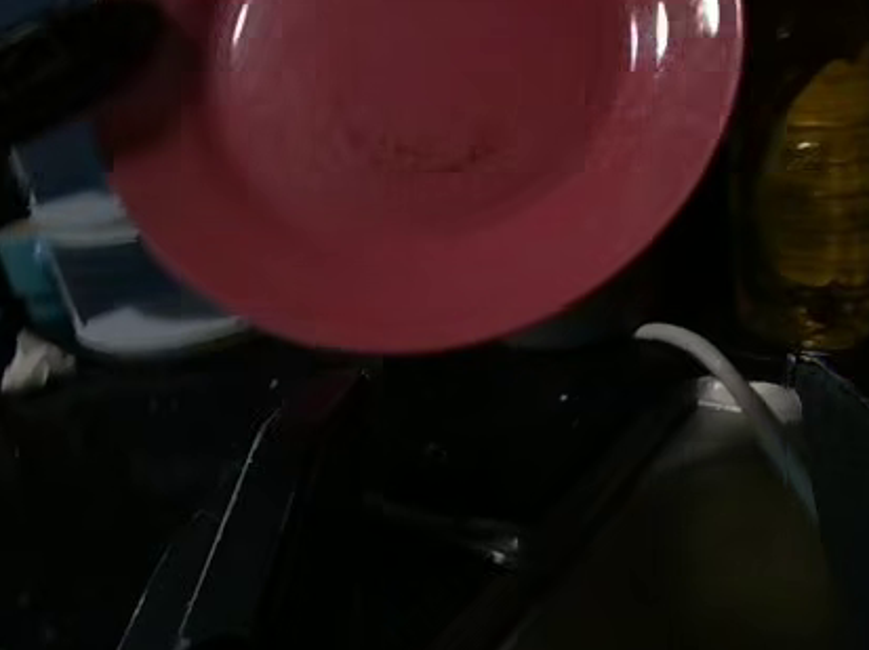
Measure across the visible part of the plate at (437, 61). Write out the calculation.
Actual size ≈ 21.3 cm
Edge pixels: (152, 61), (739, 61)
Size in pixels = 739 − 152 = 587 px
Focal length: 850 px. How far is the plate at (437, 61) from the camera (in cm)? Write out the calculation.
Depth = focal length × actual size / size in pixels = 850 × 21.3 / 587 = 30.8 cm
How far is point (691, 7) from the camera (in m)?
0.30
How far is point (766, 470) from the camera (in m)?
0.43
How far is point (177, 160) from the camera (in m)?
0.30
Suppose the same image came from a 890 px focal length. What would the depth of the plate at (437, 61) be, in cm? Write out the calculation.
Depth = focal length × actual size / size in pixels = 890 × 21.3 / 587 = 32.3 cm
